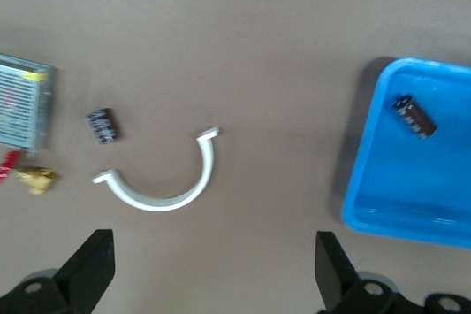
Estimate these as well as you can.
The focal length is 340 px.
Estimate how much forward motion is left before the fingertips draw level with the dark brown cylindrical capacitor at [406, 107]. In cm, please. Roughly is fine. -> 31
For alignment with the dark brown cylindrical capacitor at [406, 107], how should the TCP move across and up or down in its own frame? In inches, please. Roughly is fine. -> right 10 / up 2
